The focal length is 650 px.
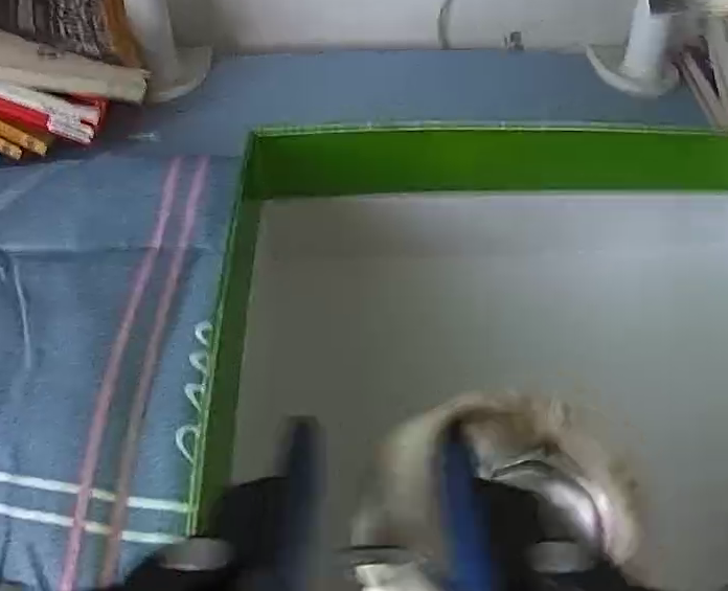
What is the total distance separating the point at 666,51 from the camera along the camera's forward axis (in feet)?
1.294

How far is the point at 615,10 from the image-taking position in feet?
1.465

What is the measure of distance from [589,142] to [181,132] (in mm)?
243

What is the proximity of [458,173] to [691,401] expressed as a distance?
5.31 inches

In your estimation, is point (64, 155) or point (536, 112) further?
point (536, 112)

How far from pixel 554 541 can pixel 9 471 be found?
0.727 ft

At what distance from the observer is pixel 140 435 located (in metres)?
0.236

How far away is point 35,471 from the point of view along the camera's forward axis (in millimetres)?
223

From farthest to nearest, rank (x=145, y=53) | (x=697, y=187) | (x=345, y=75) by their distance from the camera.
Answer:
(x=345, y=75) > (x=145, y=53) > (x=697, y=187)

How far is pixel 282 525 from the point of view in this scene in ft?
0.292

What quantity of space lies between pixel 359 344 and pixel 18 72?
24.5 cm

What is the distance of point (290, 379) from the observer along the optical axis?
0.781 ft

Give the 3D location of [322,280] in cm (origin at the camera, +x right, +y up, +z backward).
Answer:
(-1.7, 0.6, -26.7)

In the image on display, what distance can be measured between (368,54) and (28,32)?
245 mm

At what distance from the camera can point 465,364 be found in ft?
0.816

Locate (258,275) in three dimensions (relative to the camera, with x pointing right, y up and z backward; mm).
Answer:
(-41, 8, -248)

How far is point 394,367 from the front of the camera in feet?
0.811

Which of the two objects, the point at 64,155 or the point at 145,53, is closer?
the point at 64,155

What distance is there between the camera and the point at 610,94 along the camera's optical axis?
41.2cm

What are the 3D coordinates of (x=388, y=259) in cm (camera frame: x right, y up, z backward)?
(1.0, 1.5, -27.4)

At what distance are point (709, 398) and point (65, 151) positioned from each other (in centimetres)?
36.6

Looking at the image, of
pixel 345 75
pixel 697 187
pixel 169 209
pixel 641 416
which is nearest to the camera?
pixel 641 416

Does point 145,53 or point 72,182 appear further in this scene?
point 145,53
